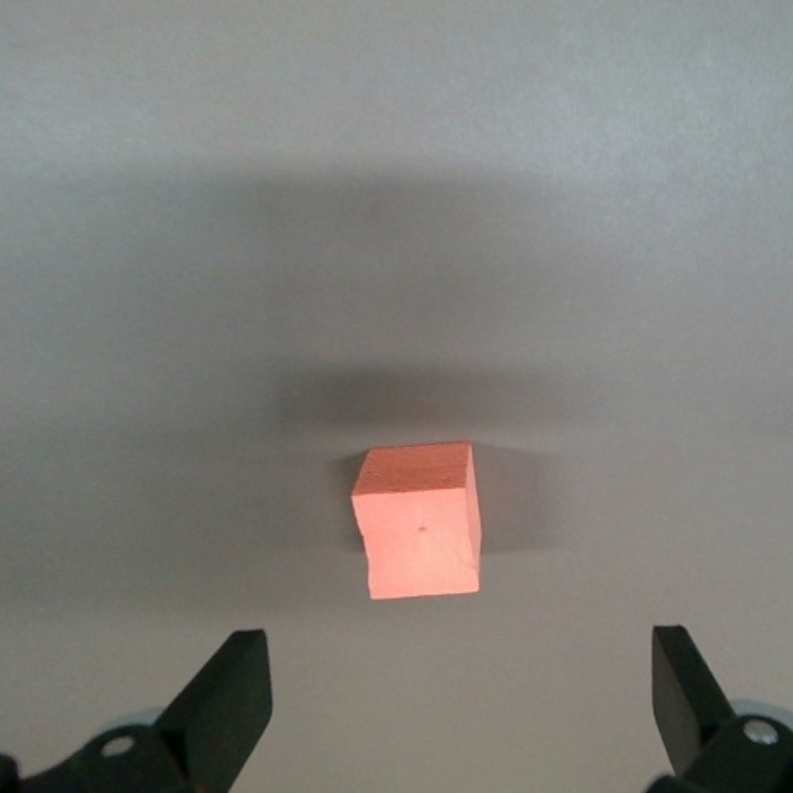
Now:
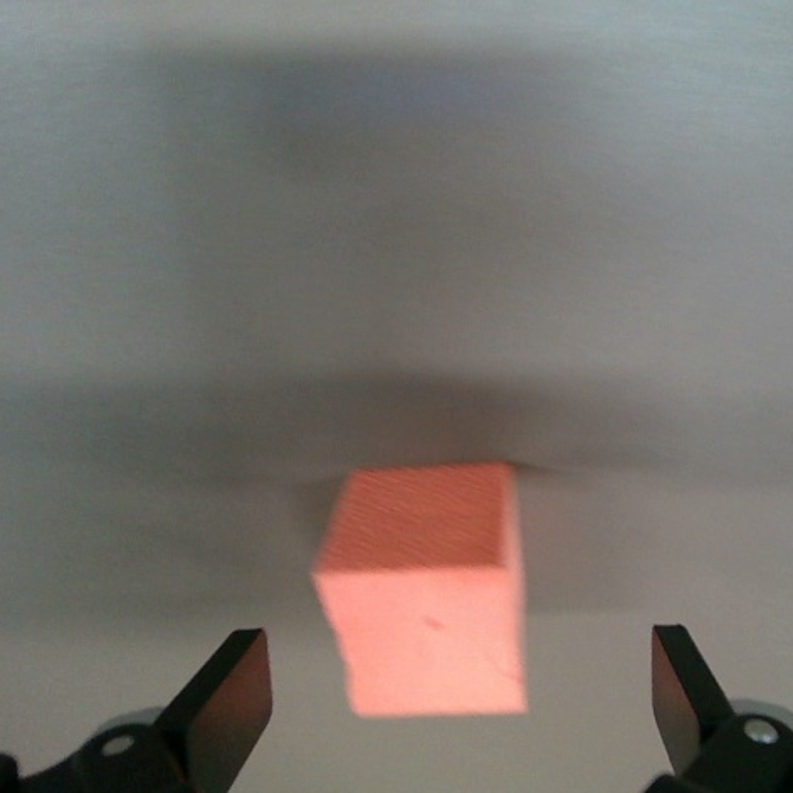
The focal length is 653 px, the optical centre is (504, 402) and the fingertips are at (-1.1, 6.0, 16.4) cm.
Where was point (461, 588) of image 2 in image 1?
[439, 504]
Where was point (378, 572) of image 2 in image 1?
[388, 493]
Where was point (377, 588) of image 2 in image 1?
[387, 504]
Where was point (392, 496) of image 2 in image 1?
[395, 458]
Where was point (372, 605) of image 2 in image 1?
[383, 516]
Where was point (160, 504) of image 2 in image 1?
[233, 473]
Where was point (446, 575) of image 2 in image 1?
[430, 495]
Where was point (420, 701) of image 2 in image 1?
[412, 586]
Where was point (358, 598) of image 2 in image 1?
[375, 511]
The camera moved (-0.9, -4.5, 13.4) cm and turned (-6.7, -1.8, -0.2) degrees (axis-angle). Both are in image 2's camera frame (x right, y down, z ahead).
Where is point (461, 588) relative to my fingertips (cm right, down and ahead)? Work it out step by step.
In image 1: (439, 504)
Lens distortion: small
Corrected for the turn = (439, 504) rotated by (6.7, 1.8, 0.2) degrees = (460, 426)
Disparity in y = 426 − 588 = -162 px
Pixels from centre = 426 − 402 = 24 px
Depth = (focal length × move down − pixels from centre × move ahead) / disparity = (653 × (-4.5) − 24 × 13.4) / (-162) = (-2938.5 − 321.6) / (-162) = -3260.1 / (-162) = 20.1 cm
Right of the camera = (x − centre x) × depth / focal length = (461 − 504) × 20.1 / 653 = -1.3 cm
Down from the camera = (y − centre y) × depth / focal length = (588 − 402) × 20.1 / 653 = 5.7 cm
Offset = (right, down, depth) − fingertips = (-1.3, 5.7, 20.1) − (-1.1, 6.0, 16.4) = (-0.2, -0.3, 3.7) cm
If I closed now, would that point be between the fingertips? no
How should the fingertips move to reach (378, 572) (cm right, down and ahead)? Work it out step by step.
In image 1: (388, 493)
Lens distortion: small
Corrected for the turn = (388, 493) rotated by (6.7, 1.8, 0.2) degrees = (410, 415)
Disparity in y = 415 − 572 = -157 px
Pixels from centre = 415 − 402 = 13 px
Depth = (focal length × move down − pixels from centre × move ahead) / disparity = (653 × (-4.5) − 13 × 13.4) / (-157) = (-2938.5 − 174.2) / (-157) = -3112.7 / (-157) = 19.8 cm
Right of the camera = (x − centre x) × depth / focal length = (378 − 504) × 19.8 / 653 = -3.8 cm
Down from the camera = (y − centre y) × depth / focal length = (572 − 402) × 19.8 / 653 = 5.2 cm
Offset = (right, down, depth) − fingertips = (-3.8, 5.2, 19.8) − (-1.1, 6.0, 16.4) = (-2.7, -0.8, 3.4) cm
If I closed now, would that point be between the fingertips? no
